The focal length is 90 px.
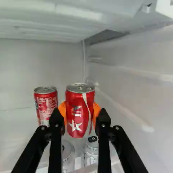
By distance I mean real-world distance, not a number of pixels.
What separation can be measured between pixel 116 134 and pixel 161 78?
0.333 feet

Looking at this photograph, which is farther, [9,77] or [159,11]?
[9,77]

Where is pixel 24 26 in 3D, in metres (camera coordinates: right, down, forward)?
(-0.100, -0.096, 0.134)

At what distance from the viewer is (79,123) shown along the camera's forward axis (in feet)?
0.508

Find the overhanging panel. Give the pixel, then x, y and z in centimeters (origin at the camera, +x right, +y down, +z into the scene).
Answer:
(30, 22), at (-7.7, -8.9, 11.6)

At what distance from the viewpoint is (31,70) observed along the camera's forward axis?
0.295 meters

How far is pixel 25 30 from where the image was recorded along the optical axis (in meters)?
0.155

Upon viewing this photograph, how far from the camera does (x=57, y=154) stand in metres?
0.084

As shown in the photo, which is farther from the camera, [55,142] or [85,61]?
[85,61]

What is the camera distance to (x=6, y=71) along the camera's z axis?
26.6 cm

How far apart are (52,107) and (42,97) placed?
0.035m

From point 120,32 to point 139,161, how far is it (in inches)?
8.50

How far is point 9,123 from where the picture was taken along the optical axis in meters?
0.288

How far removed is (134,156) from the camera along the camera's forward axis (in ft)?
0.283

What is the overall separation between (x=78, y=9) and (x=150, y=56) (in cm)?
12.5

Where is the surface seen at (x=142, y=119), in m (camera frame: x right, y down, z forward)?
(0.100, 0.060, 0.155)

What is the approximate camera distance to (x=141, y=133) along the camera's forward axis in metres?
0.157

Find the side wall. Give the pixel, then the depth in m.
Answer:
(142, 83), 0.153 m

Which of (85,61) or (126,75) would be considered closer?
(126,75)
